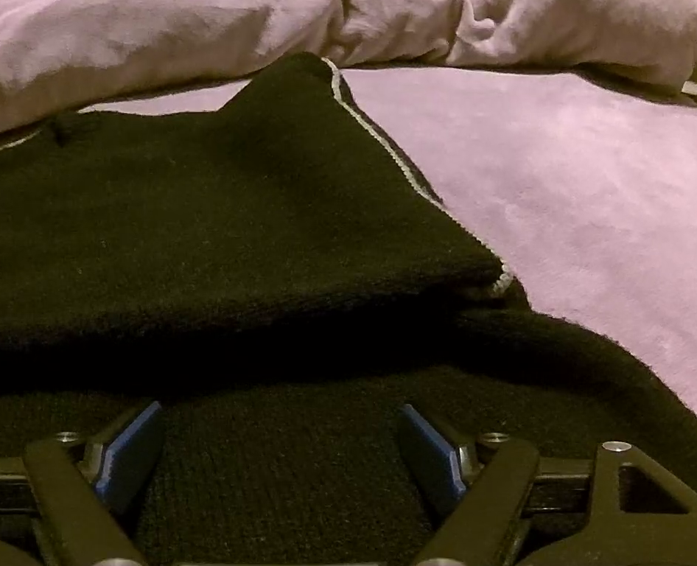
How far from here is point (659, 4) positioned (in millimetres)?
472

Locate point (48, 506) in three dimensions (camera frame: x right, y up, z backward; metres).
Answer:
(-0.042, -0.032, -0.065)

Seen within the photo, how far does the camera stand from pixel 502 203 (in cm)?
28.7

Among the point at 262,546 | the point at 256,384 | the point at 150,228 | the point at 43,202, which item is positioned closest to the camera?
the point at 262,546

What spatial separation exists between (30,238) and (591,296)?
0.24 m

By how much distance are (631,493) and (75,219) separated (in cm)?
22.3

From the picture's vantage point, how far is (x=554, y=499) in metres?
0.09

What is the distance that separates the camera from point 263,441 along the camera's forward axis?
132 millimetres

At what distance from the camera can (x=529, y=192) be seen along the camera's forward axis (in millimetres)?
296

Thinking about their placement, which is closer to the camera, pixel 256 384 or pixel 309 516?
pixel 309 516

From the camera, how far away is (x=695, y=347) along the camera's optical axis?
0.622ft

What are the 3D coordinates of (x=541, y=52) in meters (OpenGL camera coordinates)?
(0.214, 0.245, -0.536)

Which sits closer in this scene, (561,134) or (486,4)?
(561,134)

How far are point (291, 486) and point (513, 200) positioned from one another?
21.8cm

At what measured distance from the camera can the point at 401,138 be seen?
361mm

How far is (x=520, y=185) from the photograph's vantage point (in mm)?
304

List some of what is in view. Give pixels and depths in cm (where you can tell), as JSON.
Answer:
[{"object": "lilac bed cover", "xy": [640, 226], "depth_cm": 27.0}, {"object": "black knit garment", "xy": [96, 256]}, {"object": "rumpled lilac duvet", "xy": [197, 5], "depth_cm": 44.2}]

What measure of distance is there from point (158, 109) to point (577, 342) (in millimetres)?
386
